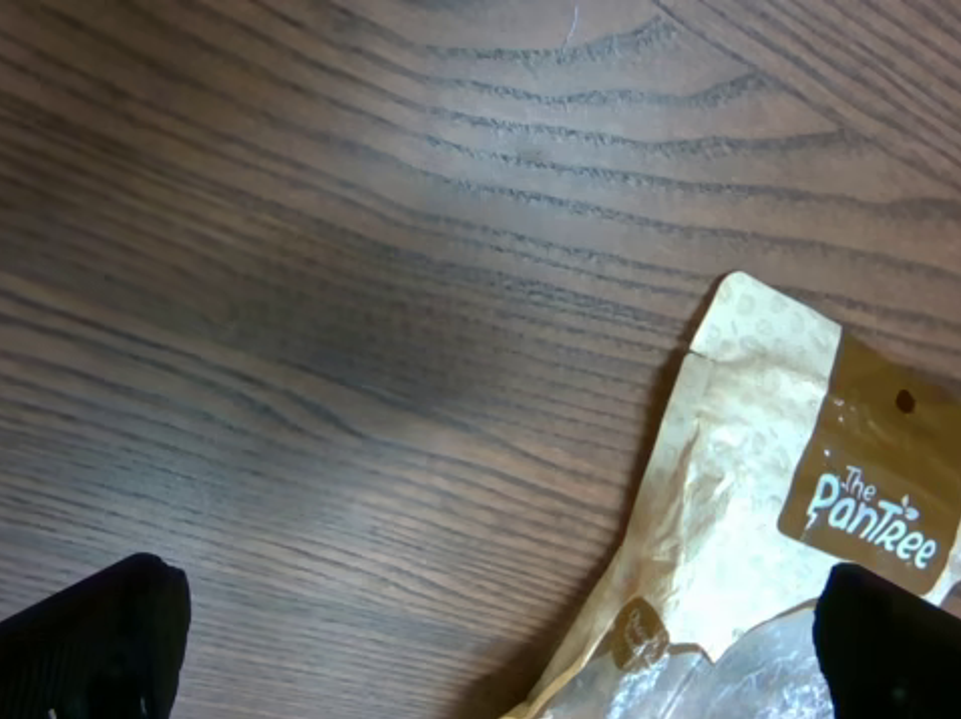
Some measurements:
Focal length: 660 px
Sideways adjustment for the packet?
A. left by 10.0 cm
B. right by 10.0 cm
Answer:
B. right by 10.0 cm
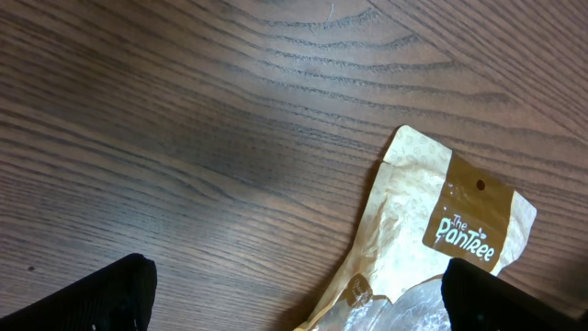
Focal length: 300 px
Sideways adjustment for the packet?
A. left by 9.9 cm
B. right by 9.9 cm
Answer:
B. right by 9.9 cm
